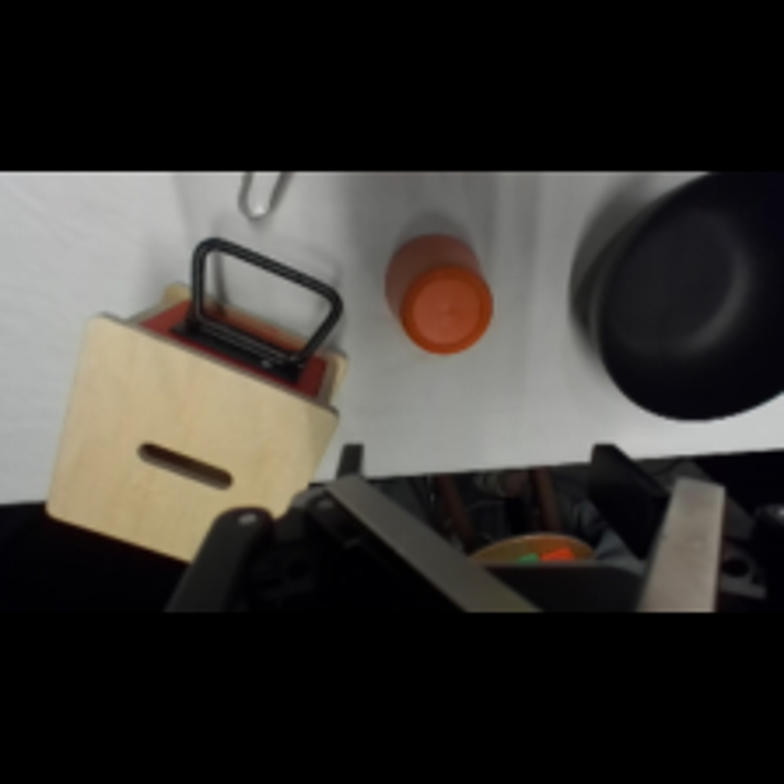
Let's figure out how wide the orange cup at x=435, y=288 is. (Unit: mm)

59 mm wide.

